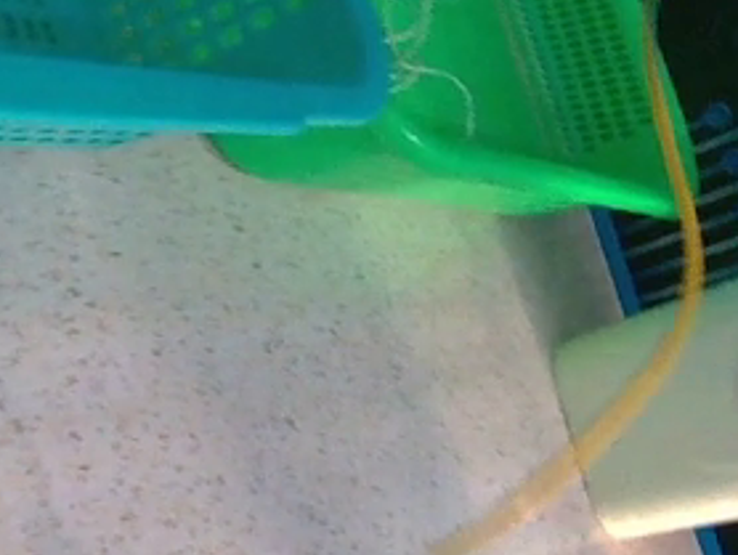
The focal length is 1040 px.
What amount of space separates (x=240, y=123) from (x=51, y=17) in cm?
14.4

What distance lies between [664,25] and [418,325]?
407 mm

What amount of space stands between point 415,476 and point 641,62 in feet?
1.073

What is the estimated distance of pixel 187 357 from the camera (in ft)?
1.256

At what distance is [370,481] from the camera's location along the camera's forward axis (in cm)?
44.7

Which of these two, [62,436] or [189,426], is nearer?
[62,436]

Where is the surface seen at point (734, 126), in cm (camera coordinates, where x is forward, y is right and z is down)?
(77.5, 25.9, -10.8)

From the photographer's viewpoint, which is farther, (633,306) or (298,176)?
(633,306)

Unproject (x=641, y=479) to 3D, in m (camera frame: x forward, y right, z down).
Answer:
(0.588, 0.148, 0.111)

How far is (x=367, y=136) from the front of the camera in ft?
1.248

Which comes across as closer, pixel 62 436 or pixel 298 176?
pixel 62 436

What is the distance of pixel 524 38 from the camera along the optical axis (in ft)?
2.311

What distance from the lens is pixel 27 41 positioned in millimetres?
365

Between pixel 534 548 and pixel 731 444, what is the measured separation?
0.117 m

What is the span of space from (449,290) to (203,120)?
313mm

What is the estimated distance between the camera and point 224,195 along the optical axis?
17.09 inches

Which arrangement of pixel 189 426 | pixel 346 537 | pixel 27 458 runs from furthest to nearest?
pixel 346 537
pixel 189 426
pixel 27 458

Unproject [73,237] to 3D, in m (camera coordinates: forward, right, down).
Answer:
(0.357, -0.105, -0.014)

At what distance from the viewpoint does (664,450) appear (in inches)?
22.84

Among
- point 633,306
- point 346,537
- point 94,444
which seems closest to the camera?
point 94,444

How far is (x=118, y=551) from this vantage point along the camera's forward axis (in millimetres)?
327

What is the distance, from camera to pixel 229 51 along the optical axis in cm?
36.4

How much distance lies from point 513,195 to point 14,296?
263mm
